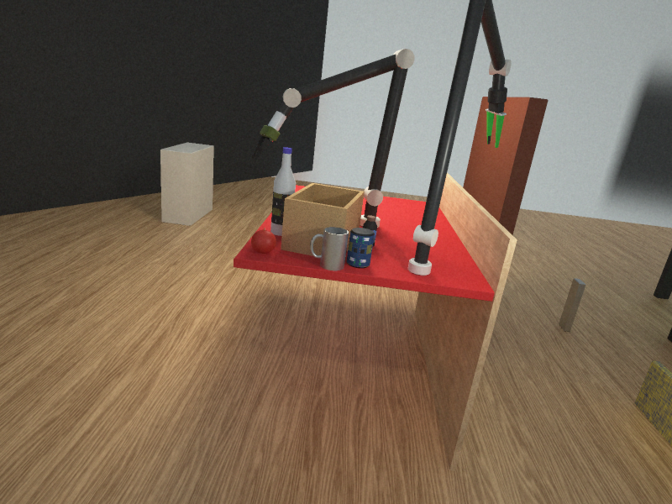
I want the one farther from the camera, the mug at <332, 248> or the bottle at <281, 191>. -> the bottle
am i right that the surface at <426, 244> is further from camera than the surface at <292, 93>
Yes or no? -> no
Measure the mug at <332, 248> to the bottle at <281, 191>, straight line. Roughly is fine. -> around 1 ft
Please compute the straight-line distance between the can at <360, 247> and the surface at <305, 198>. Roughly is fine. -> around 1 ft
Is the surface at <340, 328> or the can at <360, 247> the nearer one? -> the can at <360, 247>
